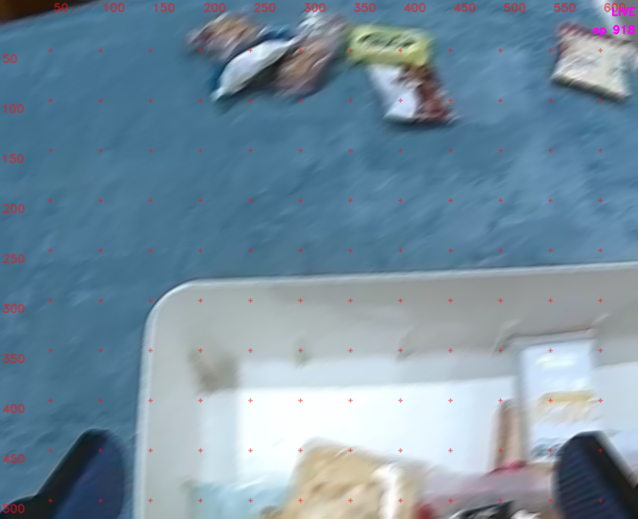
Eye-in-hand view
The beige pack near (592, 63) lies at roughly 46.9 centimeters from the camera.
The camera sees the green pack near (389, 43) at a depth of 47.5 centimeters.
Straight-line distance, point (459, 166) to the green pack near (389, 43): 13.2 centimeters.
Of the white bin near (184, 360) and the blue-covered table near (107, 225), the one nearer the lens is the white bin.
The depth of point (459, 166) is 42.3 centimeters.
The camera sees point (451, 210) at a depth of 40.3 centimeters.
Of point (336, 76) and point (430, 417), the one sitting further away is point (336, 76).
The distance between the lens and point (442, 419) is 32.6 centimeters.
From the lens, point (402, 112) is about 43.4 centimeters away.
